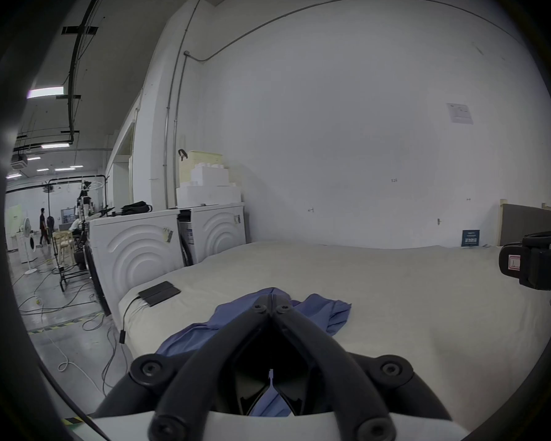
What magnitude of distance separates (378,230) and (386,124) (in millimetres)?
763

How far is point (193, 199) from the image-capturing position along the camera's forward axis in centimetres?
113.6

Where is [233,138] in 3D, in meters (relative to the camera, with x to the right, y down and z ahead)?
(-0.431, -0.859, 1.668)

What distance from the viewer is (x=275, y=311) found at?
8.6 cm

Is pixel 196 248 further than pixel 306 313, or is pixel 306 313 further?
pixel 196 248

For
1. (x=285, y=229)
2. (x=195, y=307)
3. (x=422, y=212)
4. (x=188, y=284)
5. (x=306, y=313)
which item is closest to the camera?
(x=306, y=313)

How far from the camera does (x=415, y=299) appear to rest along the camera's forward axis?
42.9 centimetres

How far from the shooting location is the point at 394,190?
1013 mm

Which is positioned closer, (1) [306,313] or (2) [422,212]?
(1) [306,313]

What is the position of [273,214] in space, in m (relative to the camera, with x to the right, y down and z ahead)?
(-0.020, -0.057, 1.545)

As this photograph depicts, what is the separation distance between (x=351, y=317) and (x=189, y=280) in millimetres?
695

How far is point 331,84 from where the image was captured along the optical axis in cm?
109.0

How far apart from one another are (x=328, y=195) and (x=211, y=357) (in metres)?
1.31

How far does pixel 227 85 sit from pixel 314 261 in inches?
83.14

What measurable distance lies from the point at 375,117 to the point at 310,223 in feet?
3.16

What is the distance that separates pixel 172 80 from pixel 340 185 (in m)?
2.40

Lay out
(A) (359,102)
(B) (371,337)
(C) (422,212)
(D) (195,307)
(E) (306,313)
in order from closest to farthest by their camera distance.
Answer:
(B) (371,337)
(E) (306,313)
(D) (195,307)
(C) (422,212)
(A) (359,102)

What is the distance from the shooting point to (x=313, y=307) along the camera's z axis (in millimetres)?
484

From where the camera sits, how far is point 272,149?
145.6cm

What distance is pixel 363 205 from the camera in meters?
1.14

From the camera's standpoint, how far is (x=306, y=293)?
598 mm

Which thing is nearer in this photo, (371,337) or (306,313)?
(371,337)

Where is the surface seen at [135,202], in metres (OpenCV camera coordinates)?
(-1.932, -0.247, 1.899)
